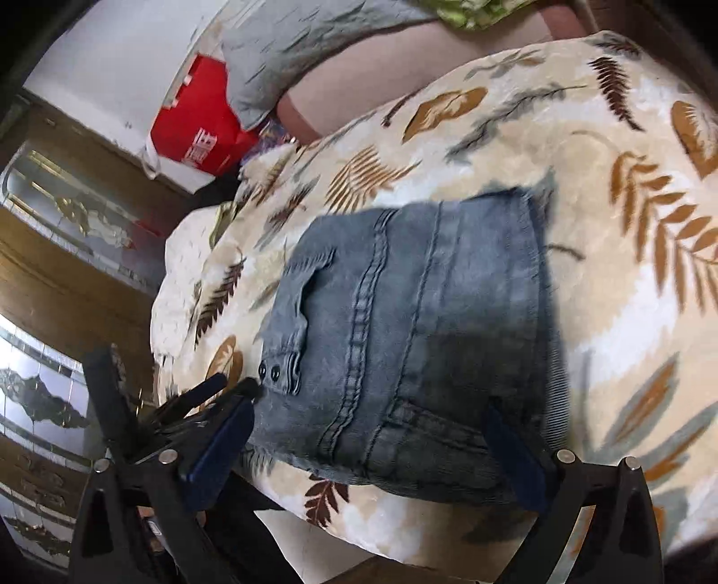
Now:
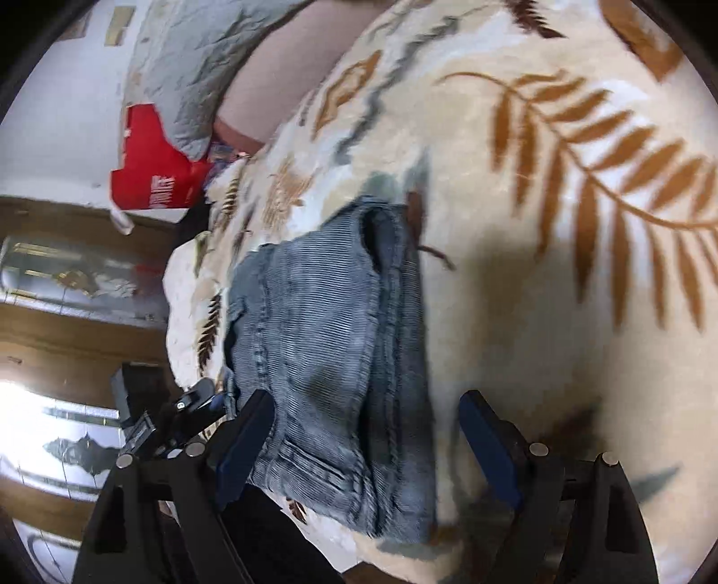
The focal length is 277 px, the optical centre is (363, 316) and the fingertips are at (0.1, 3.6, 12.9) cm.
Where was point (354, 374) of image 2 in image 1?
[518, 324]
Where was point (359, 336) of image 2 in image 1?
[522, 293]
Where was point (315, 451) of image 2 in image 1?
[448, 413]
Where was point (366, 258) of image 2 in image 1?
[530, 234]
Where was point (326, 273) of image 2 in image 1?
[482, 236]
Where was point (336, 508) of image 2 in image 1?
[477, 477]
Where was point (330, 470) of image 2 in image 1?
[475, 433]
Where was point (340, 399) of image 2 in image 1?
[499, 349]
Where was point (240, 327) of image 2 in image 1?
[327, 275]
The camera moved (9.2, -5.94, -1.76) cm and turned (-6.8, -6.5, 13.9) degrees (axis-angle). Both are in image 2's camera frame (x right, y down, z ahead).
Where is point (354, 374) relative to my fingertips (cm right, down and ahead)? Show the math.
Same point in image 1: (518, 324)
Lens distortion: too large to triangulate
Depth: about 13.1 cm
Right of the camera = (x - centre x) * depth / focal length = (354 - 363) * 13.1 / 277 = -0.4 cm
Down from the camera = (y - centre y) * depth / focal length = (374 - 316) * 13.1 / 277 = 2.7 cm
Offset = (right, down, depth) - fingertips = (-0.4, 2.7, 13.1) - (0.1, 3.6, 12.9) = (-0.5, -0.9, 0.2) cm
Is that point where the fingertips would close? yes
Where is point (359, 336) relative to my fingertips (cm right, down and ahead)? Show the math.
Same point in image 1: (522, 293)
Lens distortion: too large to triangulate
Depth: about 13.2 cm
Right of the camera = (x - centre x) * depth / focal length = (359 - 363) * 13.2 / 277 = -0.2 cm
Down from the camera = (y - centre y) * depth / focal length = (336 - 316) * 13.2 / 277 = 1.0 cm
Offset = (right, down, depth) - fingertips = (-0.2, 1.0, 13.2) - (0.1, 3.6, 12.9) = (-0.3, -2.6, 0.3) cm
Is that point where the fingertips would close? no
